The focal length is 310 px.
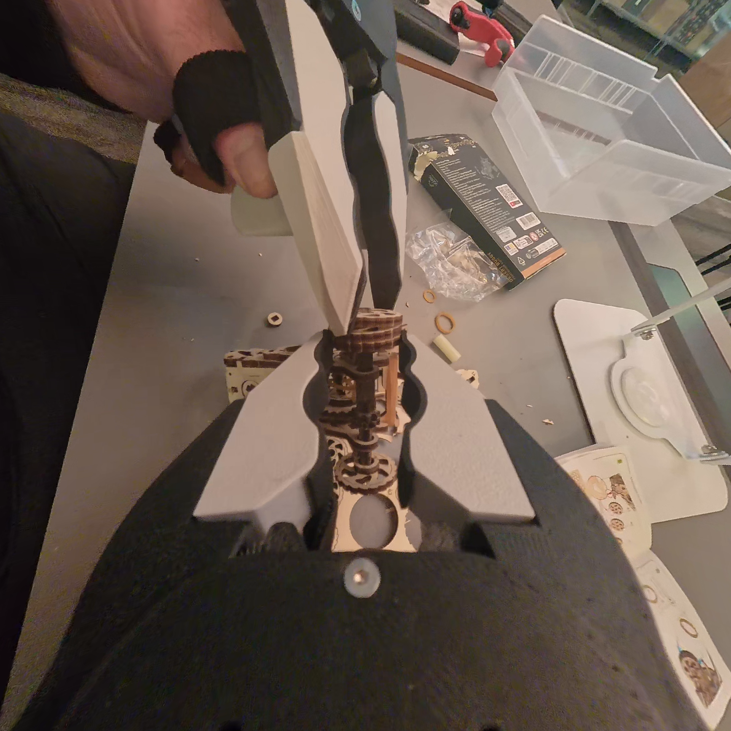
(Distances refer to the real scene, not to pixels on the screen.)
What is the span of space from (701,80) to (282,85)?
363.6cm

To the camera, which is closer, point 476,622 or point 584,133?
point 476,622

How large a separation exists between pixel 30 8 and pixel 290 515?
0.664 feet

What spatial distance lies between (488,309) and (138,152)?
130.2cm

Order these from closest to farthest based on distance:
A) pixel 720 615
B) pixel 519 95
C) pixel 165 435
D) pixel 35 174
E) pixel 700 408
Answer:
1. pixel 165 435
2. pixel 35 174
3. pixel 720 615
4. pixel 700 408
5. pixel 519 95

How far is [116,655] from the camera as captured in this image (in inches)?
1.62

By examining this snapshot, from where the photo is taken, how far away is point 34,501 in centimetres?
15.0

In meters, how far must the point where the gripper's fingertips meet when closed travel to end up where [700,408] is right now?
0.446

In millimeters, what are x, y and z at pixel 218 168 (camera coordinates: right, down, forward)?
(-57, -76, 118)

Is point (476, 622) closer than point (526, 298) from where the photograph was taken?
Yes

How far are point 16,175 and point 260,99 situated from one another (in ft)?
0.777

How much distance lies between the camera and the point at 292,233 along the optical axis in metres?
0.106

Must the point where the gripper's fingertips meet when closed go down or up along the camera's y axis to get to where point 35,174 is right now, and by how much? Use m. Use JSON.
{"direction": "up", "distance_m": 0.117}

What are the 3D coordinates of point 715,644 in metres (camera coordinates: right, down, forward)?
(0.282, 0.224, 0.247)

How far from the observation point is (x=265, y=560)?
0.168 feet

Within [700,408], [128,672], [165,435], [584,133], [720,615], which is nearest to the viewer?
[128,672]

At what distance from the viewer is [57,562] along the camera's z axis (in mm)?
144

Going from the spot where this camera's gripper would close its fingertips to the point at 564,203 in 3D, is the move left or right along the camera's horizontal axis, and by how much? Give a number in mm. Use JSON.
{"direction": "right", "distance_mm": 252}

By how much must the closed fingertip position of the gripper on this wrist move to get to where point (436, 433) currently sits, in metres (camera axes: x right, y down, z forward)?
(0.018, 0.033, -0.071)

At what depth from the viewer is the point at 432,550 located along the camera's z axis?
5.6cm

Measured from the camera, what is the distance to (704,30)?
3455mm

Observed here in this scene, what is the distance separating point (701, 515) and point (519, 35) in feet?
2.461

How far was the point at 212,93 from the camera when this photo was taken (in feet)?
0.331

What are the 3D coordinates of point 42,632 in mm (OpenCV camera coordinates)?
(-142, 118, 135)

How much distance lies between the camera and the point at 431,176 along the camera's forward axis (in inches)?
12.75

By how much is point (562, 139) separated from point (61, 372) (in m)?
0.707

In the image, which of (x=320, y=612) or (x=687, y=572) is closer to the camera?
(x=320, y=612)
